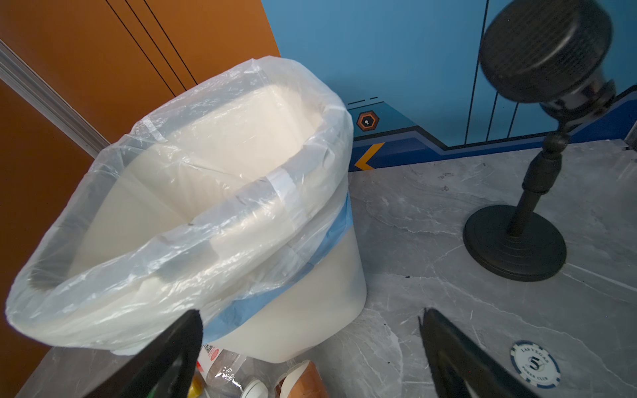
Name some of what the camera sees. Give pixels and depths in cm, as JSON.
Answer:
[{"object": "poker chip", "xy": [535, 365], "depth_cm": 24.6}, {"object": "black round-based stand", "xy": [517, 241], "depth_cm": 31.4}]

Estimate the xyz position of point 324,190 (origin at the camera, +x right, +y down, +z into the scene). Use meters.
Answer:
(0.008, -0.001, 0.123)

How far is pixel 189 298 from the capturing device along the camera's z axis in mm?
117

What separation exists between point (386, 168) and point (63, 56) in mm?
752

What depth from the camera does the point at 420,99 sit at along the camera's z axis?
423 millimetres

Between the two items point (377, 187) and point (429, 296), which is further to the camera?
point (377, 187)

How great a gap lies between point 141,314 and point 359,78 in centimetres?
43.6

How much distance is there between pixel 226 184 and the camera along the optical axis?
0.352m

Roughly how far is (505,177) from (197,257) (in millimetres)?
508

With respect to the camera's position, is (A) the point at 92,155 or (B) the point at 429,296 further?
(A) the point at 92,155

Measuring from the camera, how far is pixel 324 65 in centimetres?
41.2

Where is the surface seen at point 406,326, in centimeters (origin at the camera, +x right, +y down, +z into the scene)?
(13.2, 17.3, 30.9)

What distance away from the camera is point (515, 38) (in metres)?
0.104

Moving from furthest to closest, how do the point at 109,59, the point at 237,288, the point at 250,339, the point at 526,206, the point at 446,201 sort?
the point at 109,59, the point at 446,201, the point at 526,206, the point at 250,339, the point at 237,288

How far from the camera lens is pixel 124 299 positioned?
110 millimetres

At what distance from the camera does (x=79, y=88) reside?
21.32 inches

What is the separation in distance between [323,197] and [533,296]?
0.344 metres

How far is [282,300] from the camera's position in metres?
0.203
